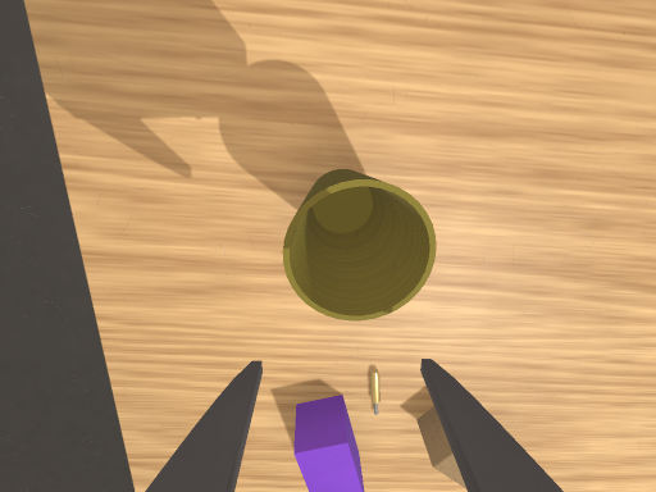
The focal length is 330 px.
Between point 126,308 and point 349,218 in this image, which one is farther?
point 126,308

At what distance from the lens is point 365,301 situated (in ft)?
0.558

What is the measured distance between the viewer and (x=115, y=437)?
1421 mm

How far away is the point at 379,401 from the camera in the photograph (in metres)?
0.303

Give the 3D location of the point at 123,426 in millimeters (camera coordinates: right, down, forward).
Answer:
(-194, 171, 309)

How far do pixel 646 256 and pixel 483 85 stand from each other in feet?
0.662

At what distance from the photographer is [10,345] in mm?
1218

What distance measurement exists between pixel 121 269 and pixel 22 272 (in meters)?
1.236

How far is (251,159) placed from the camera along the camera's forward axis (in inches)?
8.74

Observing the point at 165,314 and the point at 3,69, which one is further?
the point at 3,69

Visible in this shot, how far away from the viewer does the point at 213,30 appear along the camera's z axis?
0.193 meters

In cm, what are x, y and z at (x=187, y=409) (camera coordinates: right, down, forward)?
(-13.1, 15.3, 30.5)

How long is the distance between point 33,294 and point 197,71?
136.7cm

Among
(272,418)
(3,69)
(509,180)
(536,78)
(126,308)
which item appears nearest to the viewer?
(536,78)

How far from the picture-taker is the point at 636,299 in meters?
0.281

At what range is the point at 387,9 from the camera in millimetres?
193

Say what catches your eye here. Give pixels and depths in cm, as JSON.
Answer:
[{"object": "plug", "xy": [376, 388], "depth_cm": 29.5}, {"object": "cup", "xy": [358, 246], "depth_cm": 22.0}, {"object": "block", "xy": [327, 446], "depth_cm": 26.2}]

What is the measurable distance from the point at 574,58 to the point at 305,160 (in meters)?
0.184
